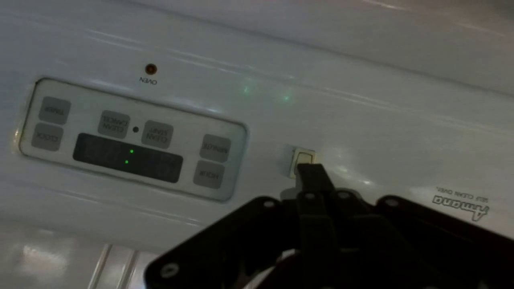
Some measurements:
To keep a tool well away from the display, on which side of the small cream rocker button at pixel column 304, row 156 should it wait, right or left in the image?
Right
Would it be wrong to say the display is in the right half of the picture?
Yes
